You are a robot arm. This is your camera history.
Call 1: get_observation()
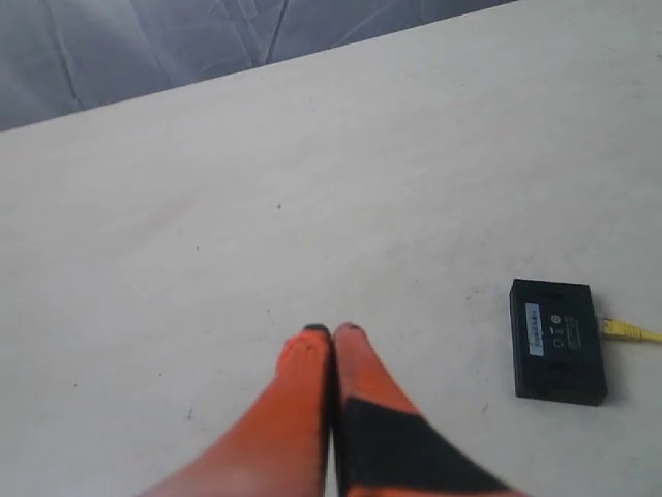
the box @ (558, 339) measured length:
84 millimeters.
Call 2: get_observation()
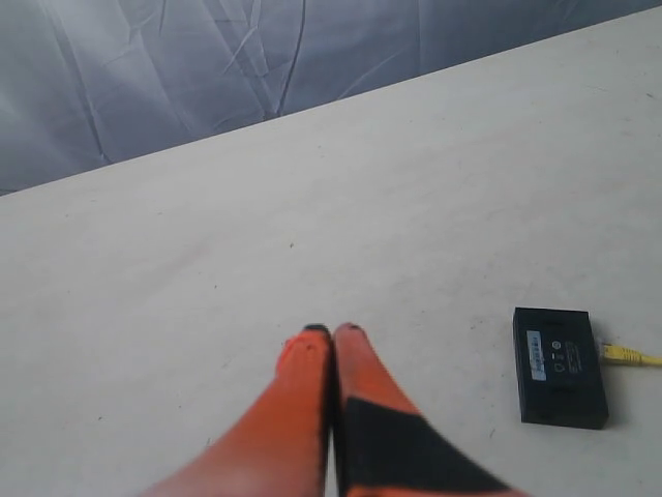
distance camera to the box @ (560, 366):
365 millimeters.
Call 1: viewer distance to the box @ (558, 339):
352 millimeters.
